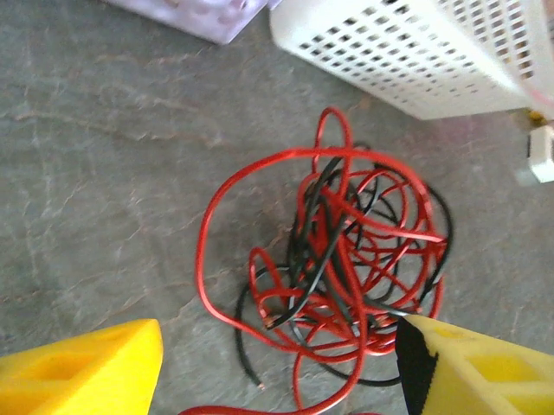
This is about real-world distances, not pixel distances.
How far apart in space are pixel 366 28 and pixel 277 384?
0.700ft

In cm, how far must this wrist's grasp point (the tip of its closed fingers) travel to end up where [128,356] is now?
3.8

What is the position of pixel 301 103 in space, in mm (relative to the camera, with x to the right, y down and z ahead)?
(21, -77, 248)

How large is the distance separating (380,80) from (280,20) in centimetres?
9.2

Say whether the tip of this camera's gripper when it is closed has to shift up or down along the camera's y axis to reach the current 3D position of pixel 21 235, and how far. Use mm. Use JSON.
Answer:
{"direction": "up", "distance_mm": 24}

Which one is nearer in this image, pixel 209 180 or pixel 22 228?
pixel 22 228

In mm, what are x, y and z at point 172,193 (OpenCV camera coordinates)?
(-52, -8, 177)

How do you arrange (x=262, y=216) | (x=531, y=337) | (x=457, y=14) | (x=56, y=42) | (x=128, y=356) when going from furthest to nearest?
(x=531, y=337) > (x=457, y=14) > (x=262, y=216) > (x=56, y=42) > (x=128, y=356)

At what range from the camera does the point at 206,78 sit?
20.4 centimetres

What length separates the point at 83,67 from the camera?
163mm

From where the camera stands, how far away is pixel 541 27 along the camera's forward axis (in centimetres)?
29.4

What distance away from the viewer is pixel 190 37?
7.97 inches

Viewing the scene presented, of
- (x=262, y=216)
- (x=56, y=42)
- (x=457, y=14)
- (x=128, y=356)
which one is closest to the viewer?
(x=128, y=356)

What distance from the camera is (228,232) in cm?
19.2

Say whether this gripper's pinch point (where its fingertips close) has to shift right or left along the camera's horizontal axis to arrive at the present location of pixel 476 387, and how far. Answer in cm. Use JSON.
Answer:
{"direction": "right", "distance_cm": 3.3}

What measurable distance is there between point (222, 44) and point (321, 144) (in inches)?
3.78

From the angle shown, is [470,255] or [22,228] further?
[470,255]

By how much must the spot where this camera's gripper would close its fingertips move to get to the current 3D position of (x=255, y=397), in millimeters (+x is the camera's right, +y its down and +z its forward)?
(-10, 67, 88)

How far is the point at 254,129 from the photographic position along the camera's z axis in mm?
218

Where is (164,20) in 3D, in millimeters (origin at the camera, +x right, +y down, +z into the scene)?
(-61, -105, 188)

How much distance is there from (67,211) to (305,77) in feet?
0.616

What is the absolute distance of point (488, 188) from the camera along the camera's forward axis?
41.6 cm

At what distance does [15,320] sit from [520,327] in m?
0.479

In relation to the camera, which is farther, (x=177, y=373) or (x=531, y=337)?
(x=531, y=337)

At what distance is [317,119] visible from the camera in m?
0.255

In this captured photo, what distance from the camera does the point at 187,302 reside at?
6.72 inches

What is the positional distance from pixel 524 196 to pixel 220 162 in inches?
19.10
